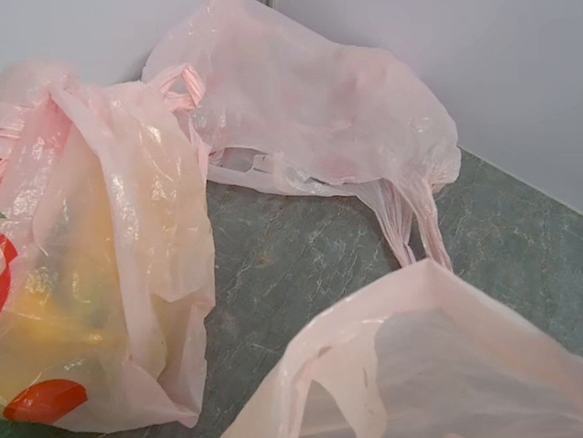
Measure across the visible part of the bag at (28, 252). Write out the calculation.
Physical size ≈ 21.6 cm
Edge pixels: (20, 420), (38, 63)
Apparent size = √((38 − 20)² + (420 − 63)²) = 357 px
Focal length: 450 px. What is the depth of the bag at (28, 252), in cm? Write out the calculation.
Distance from the camera = focal length × physical size / apparent size = 450 × 21.6 / 357 = 27.2 cm
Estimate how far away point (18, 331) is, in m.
0.27
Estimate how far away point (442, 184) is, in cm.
47.3
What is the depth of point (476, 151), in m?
0.61
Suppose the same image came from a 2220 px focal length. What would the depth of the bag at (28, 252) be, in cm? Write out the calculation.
Distance from the camera = focal length × physical size / apparent size = 2220 × 21.6 / 357 = 134.3 cm
